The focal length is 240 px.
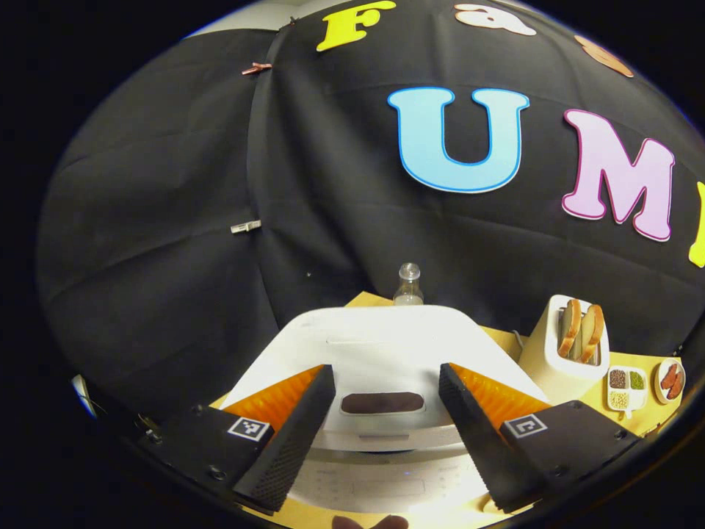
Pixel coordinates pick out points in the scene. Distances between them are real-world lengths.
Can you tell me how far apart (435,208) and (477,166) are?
0.149 m

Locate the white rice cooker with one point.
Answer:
[380,352]

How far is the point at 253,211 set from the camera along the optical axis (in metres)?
0.756

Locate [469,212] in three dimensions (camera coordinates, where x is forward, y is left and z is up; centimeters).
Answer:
(46.3, -25.7, 13.3)

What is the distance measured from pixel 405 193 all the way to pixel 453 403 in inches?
20.25

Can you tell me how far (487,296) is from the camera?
0.519 metres

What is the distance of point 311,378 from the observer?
0.128 meters

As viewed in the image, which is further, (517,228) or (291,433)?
(517,228)

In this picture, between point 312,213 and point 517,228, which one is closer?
point 517,228

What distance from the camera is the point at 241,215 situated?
28.77 inches

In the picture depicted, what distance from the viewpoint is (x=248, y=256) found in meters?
0.789

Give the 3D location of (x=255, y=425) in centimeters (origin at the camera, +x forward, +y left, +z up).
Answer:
(6.7, 4.1, -7.2)

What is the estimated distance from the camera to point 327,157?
588 mm

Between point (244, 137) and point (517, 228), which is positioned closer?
point (517, 228)

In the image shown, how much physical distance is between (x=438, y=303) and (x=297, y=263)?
502 mm

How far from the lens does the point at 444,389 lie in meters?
0.125

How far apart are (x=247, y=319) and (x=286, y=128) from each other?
30.54 inches

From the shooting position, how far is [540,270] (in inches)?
16.32
